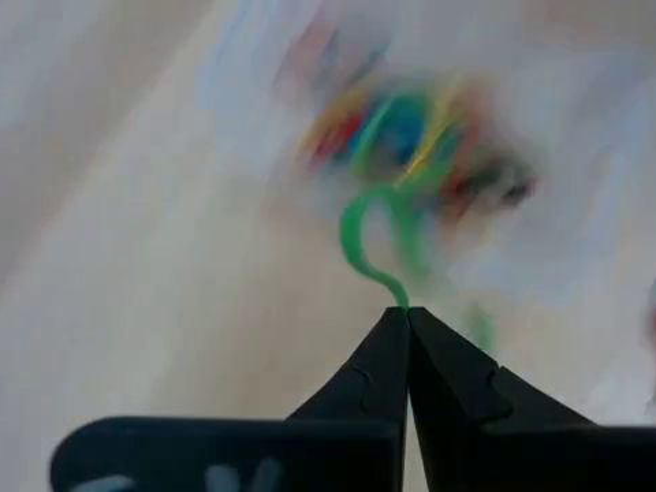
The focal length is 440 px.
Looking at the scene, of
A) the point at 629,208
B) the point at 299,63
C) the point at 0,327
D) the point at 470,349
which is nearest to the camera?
the point at 470,349

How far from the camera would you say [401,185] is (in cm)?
26.7

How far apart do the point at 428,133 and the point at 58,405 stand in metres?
0.25

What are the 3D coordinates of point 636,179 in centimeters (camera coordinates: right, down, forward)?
(21.4, -4.6, 29.5)

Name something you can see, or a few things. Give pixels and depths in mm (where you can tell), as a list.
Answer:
- bin (403, 130): 249 mm
- green rubber band (353, 231)

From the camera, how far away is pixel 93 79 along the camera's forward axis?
254 mm

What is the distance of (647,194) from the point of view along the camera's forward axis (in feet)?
0.97

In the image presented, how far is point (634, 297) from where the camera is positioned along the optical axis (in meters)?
0.28

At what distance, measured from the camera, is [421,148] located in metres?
0.25

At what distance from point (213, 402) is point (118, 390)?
0.05 meters

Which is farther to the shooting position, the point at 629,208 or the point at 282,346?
the point at 629,208

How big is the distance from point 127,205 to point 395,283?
0.16 metres

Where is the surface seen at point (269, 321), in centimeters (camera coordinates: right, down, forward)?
(-3.2, 4.3, 25.1)

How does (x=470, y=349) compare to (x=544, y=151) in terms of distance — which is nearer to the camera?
(x=470, y=349)

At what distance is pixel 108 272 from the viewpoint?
24.3 cm

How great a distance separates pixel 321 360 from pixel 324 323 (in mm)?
21

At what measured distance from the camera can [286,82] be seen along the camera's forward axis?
0.27 m

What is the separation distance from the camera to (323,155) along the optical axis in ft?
0.86
